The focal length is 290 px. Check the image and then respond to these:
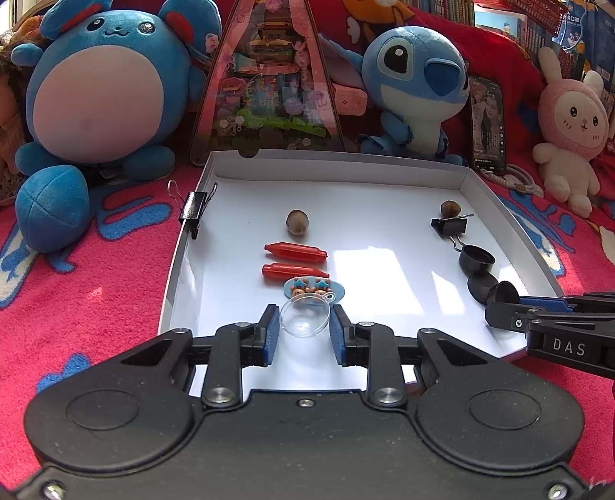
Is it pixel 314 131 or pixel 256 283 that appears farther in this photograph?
pixel 314 131

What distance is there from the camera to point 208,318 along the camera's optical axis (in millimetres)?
168

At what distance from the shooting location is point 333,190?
0.941 feet

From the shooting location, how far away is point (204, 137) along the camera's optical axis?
0.961ft

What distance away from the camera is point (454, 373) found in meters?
0.064

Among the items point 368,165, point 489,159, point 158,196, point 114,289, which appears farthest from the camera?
point 489,159

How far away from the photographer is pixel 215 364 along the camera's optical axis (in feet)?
0.241

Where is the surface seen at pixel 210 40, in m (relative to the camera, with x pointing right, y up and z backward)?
(-0.101, 0.215, -0.236)

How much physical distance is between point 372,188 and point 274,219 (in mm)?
118

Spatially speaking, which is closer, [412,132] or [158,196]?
[158,196]

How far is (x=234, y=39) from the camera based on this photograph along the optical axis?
224 mm

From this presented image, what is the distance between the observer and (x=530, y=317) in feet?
0.421

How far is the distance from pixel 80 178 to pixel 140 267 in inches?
4.35

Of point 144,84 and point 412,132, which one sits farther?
point 412,132

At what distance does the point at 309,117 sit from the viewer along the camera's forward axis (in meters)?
0.296

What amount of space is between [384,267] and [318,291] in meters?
0.066

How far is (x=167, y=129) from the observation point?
0.877ft

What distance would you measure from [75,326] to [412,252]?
273mm

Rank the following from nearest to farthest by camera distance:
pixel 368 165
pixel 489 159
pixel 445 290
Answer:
1. pixel 445 290
2. pixel 368 165
3. pixel 489 159

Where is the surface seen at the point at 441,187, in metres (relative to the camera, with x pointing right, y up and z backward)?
(0.164, 0.067, -0.318)

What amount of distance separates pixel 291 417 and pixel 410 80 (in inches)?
12.60

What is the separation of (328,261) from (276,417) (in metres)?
0.167

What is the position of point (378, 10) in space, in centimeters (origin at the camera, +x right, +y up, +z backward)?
(9.9, 31.6, -28.7)
